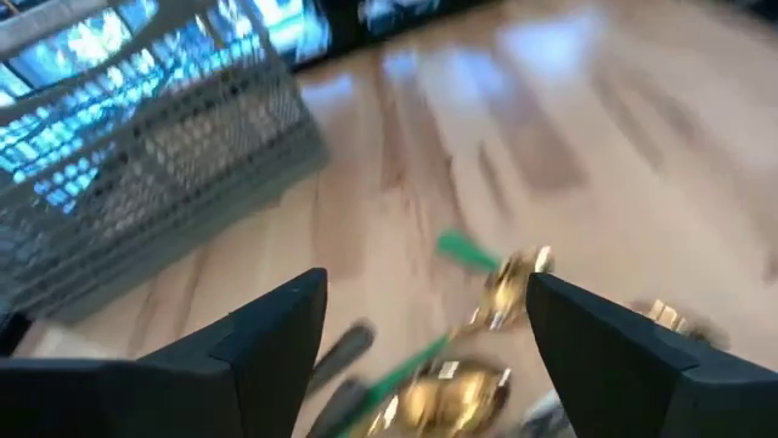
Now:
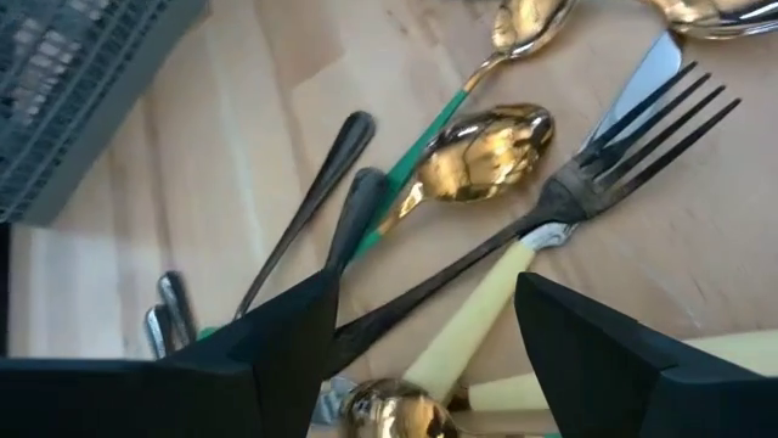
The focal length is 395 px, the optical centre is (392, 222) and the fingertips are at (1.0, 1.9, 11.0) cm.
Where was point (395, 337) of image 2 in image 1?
out of view
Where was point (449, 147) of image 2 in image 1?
[426, 383]
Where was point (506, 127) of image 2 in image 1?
[476, 379]
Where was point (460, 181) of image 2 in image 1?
[428, 417]
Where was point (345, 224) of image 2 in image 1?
[326, 418]
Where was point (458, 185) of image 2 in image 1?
[426, 420]
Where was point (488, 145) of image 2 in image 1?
[456, 392]
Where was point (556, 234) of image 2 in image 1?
out of view
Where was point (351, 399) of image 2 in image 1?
out of view
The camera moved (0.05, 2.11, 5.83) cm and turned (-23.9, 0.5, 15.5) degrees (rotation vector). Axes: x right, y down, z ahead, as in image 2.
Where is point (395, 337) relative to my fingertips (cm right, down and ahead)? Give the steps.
In image 1: out of view, so can't triangulate
Depth ≈ 18.7 cm
Right of the camera = (x - centre x) · depth / focal length = (395 - 392) · 18.7 / 395 = 0.1 cm
Down from the camera = (y - centre y) · depth / focal length = (337 - 222) · 18.7 / 395 = 5.4 cm
Offset = (right, down, depth) - fingertips = (0.1, 5.4, 18.7) - (1.0, 1.9, 11.0) = (-0.9, 3.5, 7.7) cm
Between the fingers? no
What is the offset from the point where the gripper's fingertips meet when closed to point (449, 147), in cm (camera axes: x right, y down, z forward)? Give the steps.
In image 1: (426, 383)
Lens distortion: small
Without the rotation = (426, 383) rotated by (23.9, -0.5, -15.5) degrees = (438, 199)
Parallax in y = 199 - 147 = 52 px
Pixels from centre = 199 - 222 = -23 px
Depth = (focal length · move down - pixels from centre · move ahead) / parallax = (395 · 2.11 - (-23) · 5.83) / 52 = (833.45 - (-134.09)) / 52 = 967.54 / 52 = 18.6 cm
Right of the camera = (x - centre x) · depth / focal length = (449 - 392) · 18.6 / 395 = 2.7 cm
Down from the camera = (y - centre y) · depth / focal length = (147 - 222) · 18.6 / 395 = -3.5 cm
Offset = (right, down, depth) - fingertips = (2.7, -3.5, 18.6) - (1.0, 1.9, 11.0) = (1.7, -5.4, 7.6) cm
Between the fingers? no
